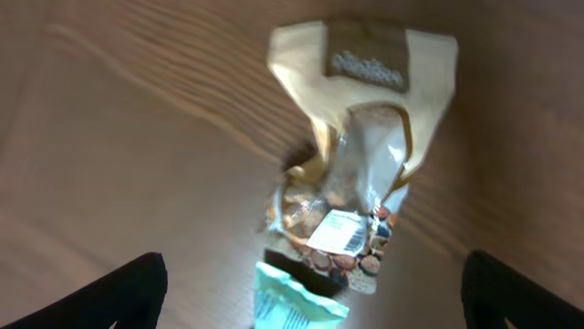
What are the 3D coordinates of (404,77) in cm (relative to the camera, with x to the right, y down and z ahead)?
(8.7, -6.9, 23.4)

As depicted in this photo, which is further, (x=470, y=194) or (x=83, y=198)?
(x=83, y=198)

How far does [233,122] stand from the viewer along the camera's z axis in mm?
282

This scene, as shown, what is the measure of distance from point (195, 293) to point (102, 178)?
0.154 metres

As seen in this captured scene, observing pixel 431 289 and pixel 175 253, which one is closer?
pixel 431 289

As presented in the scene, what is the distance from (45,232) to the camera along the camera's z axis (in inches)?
12.76

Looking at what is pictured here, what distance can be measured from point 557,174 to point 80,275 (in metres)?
0.468

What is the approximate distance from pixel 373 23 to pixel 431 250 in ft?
0.672

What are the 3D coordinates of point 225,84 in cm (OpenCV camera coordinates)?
(-6.5, -7.6, 28.1)

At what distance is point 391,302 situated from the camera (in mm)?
267

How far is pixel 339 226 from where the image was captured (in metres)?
0.238

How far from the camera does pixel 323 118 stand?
228mm

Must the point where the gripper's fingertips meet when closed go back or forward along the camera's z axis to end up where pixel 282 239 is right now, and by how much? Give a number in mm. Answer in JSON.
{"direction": "forward", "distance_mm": 146}

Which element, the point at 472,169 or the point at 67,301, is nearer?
the point at 67,301

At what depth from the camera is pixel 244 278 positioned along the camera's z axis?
0.948 feet

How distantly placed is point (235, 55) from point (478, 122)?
222 millimetres

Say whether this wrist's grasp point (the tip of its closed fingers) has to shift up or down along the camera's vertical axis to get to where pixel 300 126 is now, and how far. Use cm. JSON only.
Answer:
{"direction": "up", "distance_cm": 6.9}

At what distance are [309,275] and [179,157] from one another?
170 millimetres

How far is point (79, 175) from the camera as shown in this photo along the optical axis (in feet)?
1.027

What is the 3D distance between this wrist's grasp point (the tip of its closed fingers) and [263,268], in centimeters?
18.2

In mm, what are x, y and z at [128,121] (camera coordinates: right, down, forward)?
(-170, -45, 300)

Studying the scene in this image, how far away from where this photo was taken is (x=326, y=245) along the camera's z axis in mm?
247

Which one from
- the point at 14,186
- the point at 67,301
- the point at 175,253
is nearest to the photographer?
the point at 67,301

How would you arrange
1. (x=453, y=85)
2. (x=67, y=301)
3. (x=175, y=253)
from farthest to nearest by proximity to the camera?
(x=175, y=253), (x=453, y=85), (x=67, y=301)

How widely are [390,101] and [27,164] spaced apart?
1.254 ft

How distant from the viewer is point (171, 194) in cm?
29.7

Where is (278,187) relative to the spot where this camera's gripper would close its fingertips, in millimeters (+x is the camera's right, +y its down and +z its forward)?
(-11, -16, 136)
